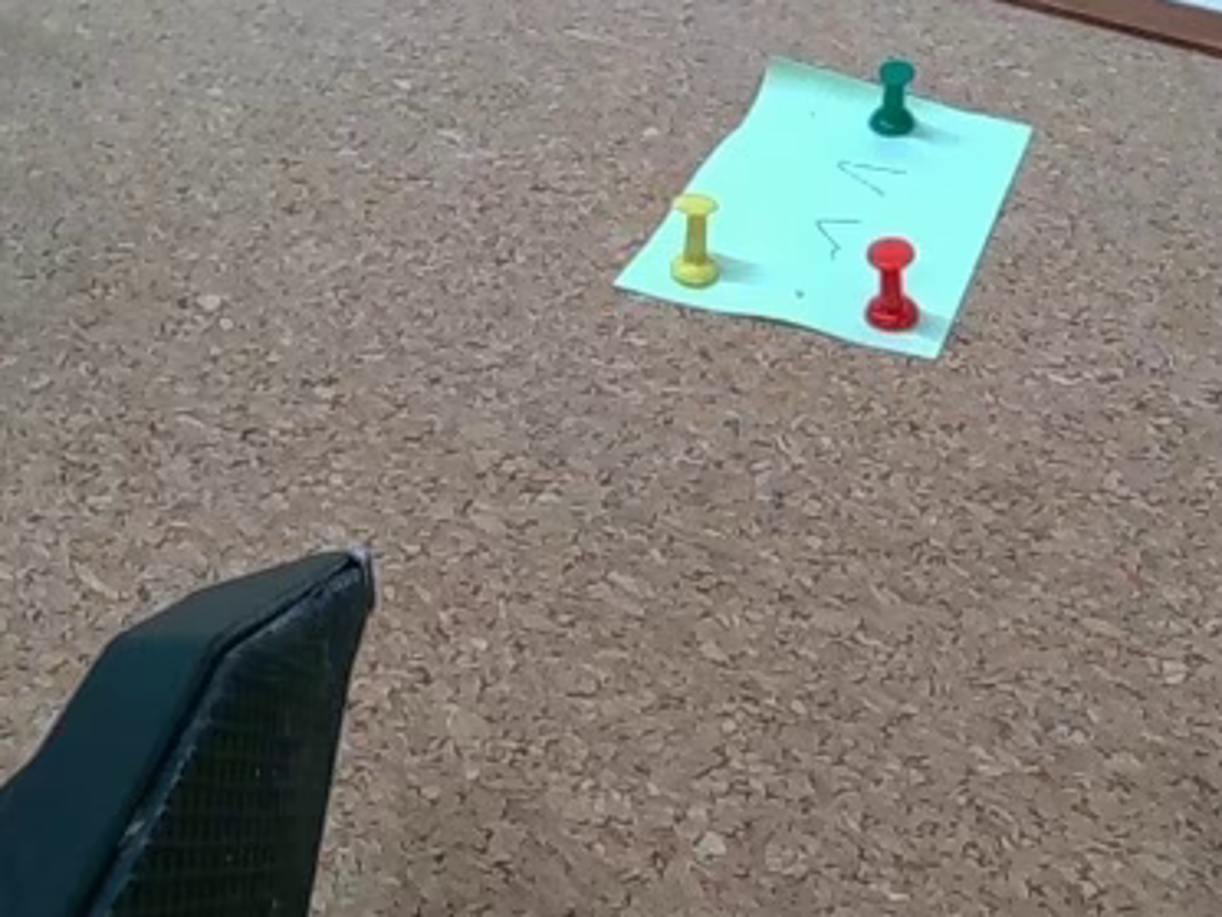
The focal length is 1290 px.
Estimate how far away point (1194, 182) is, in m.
0.221
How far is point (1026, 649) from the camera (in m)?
0.142
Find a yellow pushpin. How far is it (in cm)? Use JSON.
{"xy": [691, 267], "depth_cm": 19.7}
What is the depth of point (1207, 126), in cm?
23.8
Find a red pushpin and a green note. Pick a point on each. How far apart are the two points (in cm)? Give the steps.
Red pushpin: at (888, 310), depth: about 18.9 cm
Green note: at (809, 185), depth: about 22.0 cm
Gap across the image: about 2.7 cm
Depth gap = 22.0 - 18.9 = 3.1 cm
Straight-line distance = sqrt(gap across the image^2 + depth gap^2) = sqrt(2.7^2 + 3.1^2) = 4.1 cm
